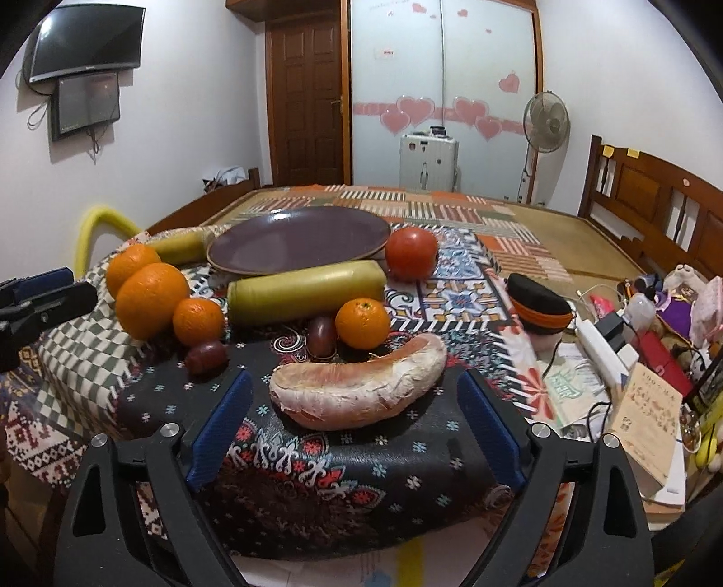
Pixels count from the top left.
Let me know the depth of the dark purple plate. I need it in cm. Digits only. -> 30.3
What's the minimum gripper opening that fits around the red tomato? I need it in cm. Digits only. -> 4.5
How far would I have to move to get from the dark purple plate located at (298,239) to the red tomato located at (410,253) in a straight line? I need it in cm. Digits only. -> 13.8
